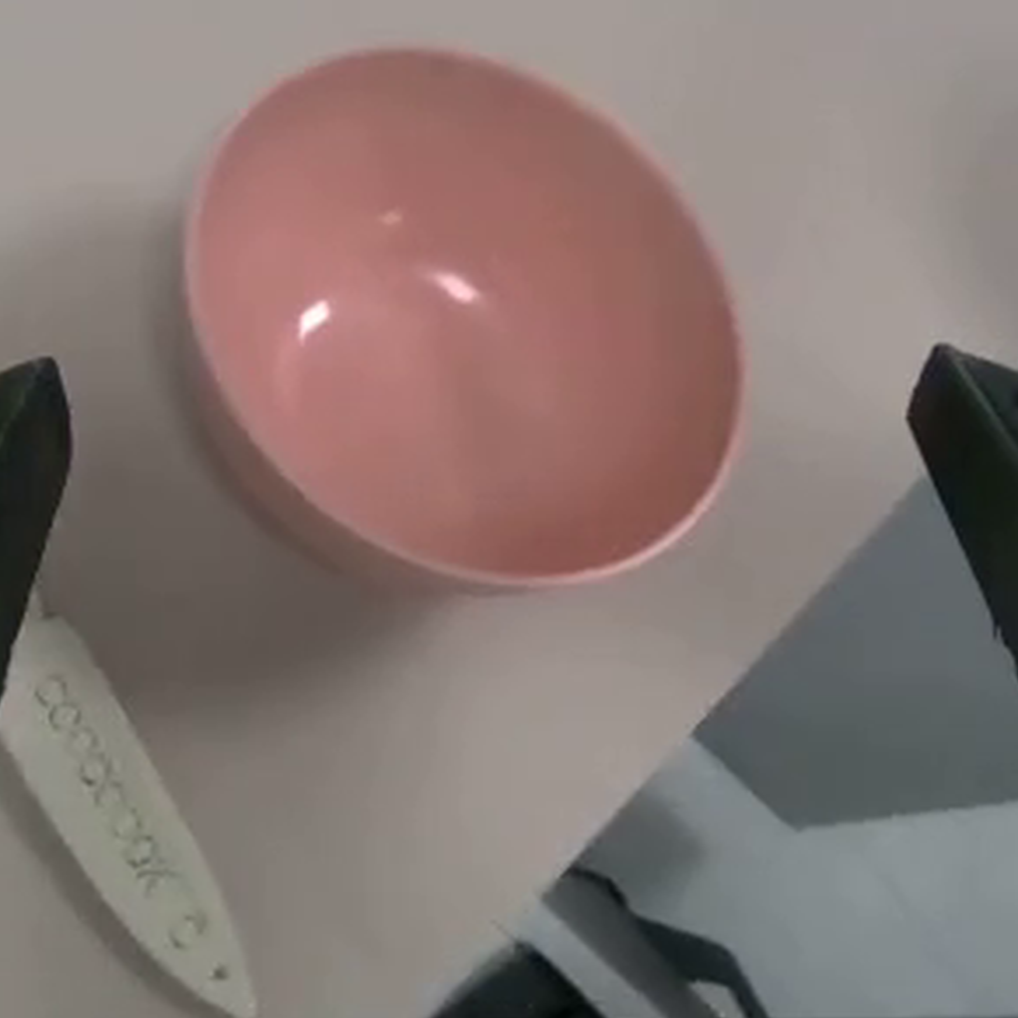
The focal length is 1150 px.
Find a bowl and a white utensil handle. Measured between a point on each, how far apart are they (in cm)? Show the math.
Bowl: at (460, 288), depth ≈ 33.9 cm
White utensil handle: at (61, 722), depth ≈ 26.0 cm
Offset across the image ≈ 14.4 cm
Depth offset = 33.9 - 26.0 = 7.9 cm
Straight-line distance = sqrt(offset across the image^2 + depth offset^2) = sqrt(14.4^2 + 7.9^2) = 16.4 cm
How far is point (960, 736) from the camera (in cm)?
88.7
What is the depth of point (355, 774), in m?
0.29
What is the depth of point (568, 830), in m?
0.30
